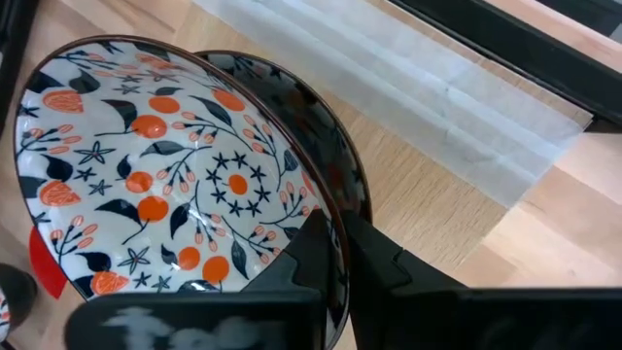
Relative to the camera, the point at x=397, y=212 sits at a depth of 6 in.
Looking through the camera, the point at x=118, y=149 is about 6 in away.
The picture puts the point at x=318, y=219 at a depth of 4 in.
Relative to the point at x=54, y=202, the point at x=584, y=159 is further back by 4 in.
